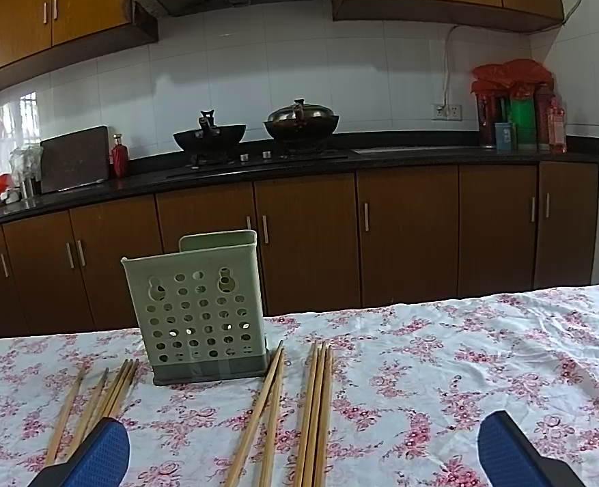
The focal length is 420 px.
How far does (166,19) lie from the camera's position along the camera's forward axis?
1.830 meters

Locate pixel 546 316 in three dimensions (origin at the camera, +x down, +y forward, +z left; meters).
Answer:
(0.088, 0.486, -0.329)

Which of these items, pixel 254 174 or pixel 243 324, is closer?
pixel 243 324

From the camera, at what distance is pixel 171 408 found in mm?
363

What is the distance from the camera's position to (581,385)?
12.67 inches

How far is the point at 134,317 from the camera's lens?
158.4 cm

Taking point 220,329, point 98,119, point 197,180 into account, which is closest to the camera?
point 220,329

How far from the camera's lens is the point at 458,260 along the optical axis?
5.229 ft

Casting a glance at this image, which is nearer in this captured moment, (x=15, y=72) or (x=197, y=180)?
(x=197, y=180)

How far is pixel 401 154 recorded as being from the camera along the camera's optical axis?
1600 millimetres

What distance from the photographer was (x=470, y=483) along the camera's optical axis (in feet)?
0.787

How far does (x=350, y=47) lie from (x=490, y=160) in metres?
0.891

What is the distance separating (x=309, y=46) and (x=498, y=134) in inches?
38.82

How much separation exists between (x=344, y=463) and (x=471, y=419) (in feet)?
0.382

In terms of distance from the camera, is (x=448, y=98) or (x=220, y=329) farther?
(x=448, y=98)

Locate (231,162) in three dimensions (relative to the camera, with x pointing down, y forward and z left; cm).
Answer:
(-32.8, 165.8, 26.9)

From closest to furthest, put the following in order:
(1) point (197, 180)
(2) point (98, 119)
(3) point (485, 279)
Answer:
(1) point (197, 180)
(3) point (485, 279)
(2) point (98, 119)

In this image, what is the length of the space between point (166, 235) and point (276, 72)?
96.7 cm

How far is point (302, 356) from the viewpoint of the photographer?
447mm

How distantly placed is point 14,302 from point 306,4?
6.343 feet

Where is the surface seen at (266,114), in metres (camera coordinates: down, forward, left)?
(-0.622, 1.960, 0.159)

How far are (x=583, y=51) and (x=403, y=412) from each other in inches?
77.97

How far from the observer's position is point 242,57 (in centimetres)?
189.5
